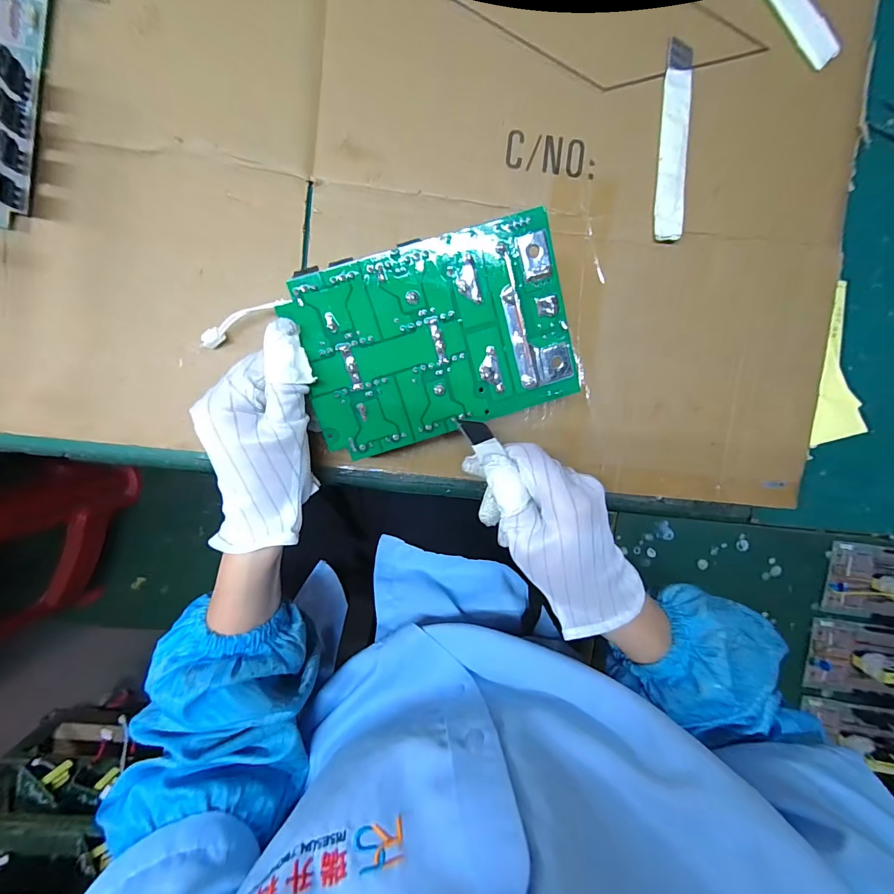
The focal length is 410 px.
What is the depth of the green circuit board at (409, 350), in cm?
24.9
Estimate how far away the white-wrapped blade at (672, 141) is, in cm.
29.4
